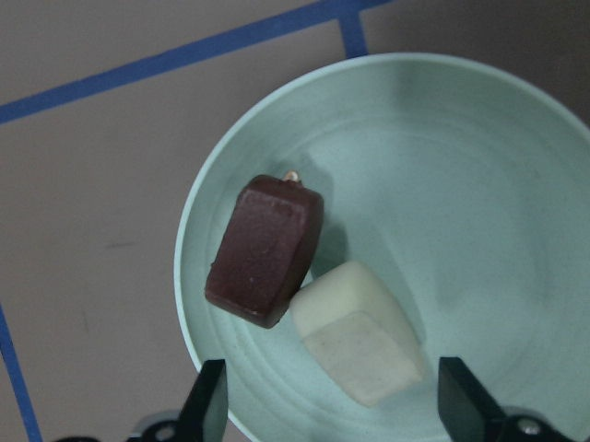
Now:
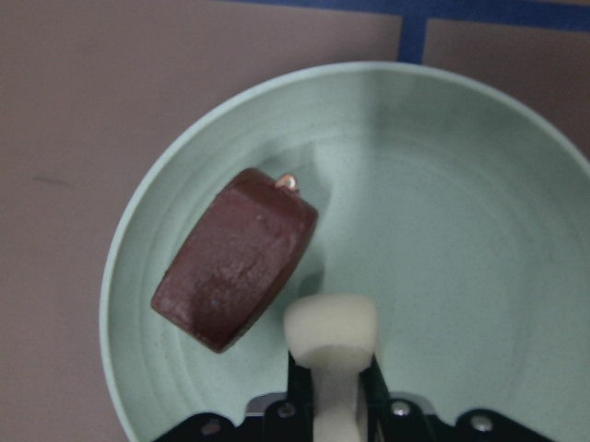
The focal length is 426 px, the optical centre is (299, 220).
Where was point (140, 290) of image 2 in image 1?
[208, 306]
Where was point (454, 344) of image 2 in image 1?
[479, 275]
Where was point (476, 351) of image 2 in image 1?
[501, 275]
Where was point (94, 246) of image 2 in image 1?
[166, 284]
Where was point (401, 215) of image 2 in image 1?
[395, 181]
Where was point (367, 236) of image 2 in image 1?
[372, 207]
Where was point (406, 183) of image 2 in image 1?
[389, 153]
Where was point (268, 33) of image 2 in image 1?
[240, 73]
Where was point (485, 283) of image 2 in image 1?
[488, 214]
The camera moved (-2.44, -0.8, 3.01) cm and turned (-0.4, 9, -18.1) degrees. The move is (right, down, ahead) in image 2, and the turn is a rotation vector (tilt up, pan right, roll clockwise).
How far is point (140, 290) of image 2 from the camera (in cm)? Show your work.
Same point in image 1: (208, 306)
Lens distortion: small
With the camera's turn undone = (208, 306) rotated by (0.4, -9, 18.1) degrees = (113, 262)
Parallax in y = 262 − 290 = -28 px
Pixels from centre = 262 − 220 = 42 px
Depth = (focal length × move down − pixels from centre × move ahead) ÷ parallax = (426 × (-0.8) − 42 × 3.01) ÷ (-28) = (-340.8 − 126.42) ÷ (-28) = -467.22 ÷ (-28) = 16.7 cm
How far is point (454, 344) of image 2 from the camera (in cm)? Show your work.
Same point in image 1: (479, 275)
Lens distortion: small
With the camera's turn undone = (479, 275) rotated by (0.4, -9, 18.1) degrees = (382, 310)
Parallax in x = 382 − 454 = -72 px
Pixels from centre = 382 − 299 = 83 px
Depth = (focal length × move right − pixels from centre × move ahead) ÷ parallax = (426 × (-2.44) − 83 × 3.01) ÷ (-72) = (-1039.44 − 249.83) ÷ (-72) = -1289.27 ÷ (-72) = 17.9 cm
